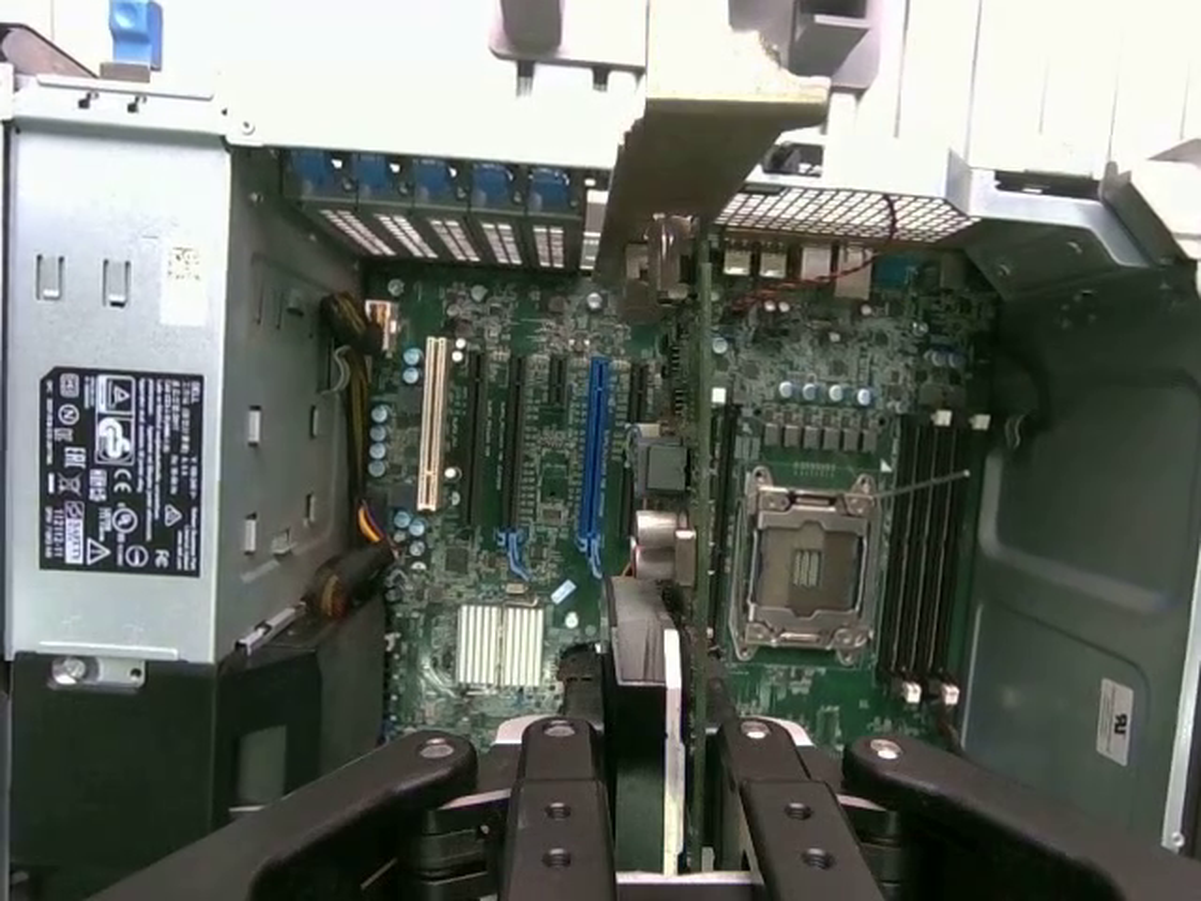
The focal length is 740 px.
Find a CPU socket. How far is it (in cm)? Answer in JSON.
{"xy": [807, 543], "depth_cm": 38.6}
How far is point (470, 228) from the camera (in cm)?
29.3
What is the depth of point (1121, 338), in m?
0.294
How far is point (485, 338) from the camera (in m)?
0.375
